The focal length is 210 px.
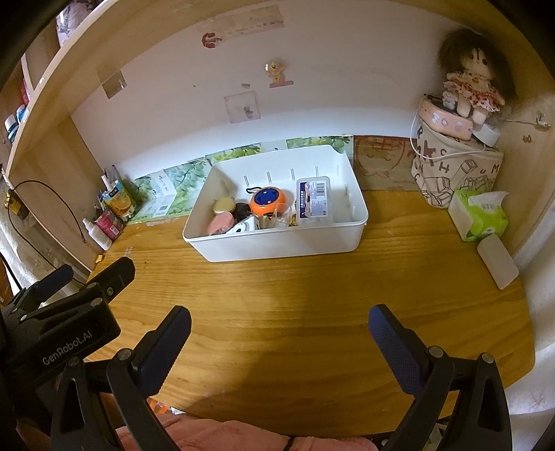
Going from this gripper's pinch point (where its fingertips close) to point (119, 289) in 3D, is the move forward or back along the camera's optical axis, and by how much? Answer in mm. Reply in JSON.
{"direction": "back", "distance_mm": 25}

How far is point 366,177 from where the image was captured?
47.4 cm

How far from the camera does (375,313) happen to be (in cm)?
10.1

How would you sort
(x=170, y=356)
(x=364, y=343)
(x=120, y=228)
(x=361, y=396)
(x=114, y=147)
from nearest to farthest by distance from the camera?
1. (x=170, y=356)
2. (x=361, y=396)
3. (x=364, y=343)
4. (x=114, y=147)
5. (x=120, y=228)

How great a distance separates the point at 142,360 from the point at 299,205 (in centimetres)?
31.4

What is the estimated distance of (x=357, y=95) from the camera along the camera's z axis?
34.4 cm

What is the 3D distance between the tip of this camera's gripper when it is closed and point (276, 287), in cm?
22.8

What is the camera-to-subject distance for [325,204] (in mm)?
330

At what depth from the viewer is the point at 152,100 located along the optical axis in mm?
356

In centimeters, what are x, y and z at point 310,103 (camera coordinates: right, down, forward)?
(6.2, -29.8, 37.4)

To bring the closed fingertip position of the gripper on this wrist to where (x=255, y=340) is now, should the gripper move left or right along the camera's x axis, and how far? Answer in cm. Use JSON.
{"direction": "left", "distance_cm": 4.1}

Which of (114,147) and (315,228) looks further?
(114,147)

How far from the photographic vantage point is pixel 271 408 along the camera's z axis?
0.236 metres

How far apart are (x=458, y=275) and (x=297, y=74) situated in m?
0.491

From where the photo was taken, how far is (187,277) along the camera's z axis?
0.403m

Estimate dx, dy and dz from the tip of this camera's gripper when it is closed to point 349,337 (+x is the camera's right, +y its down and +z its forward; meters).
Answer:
(0.099, 0.097, 0.152)

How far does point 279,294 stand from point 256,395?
0.167 meters

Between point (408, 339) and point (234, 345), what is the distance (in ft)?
0.947

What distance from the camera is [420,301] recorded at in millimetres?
284

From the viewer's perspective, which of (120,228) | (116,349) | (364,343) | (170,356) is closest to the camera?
(170,356)

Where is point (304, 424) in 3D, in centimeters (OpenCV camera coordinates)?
(3.2, 24.2, 21.4)

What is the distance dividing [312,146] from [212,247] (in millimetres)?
306

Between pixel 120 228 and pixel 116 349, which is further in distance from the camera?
pixel 120 228

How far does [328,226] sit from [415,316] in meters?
0.200

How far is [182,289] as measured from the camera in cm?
38.6

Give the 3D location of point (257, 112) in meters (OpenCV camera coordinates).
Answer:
(-0.052, -0.290, 0.401)
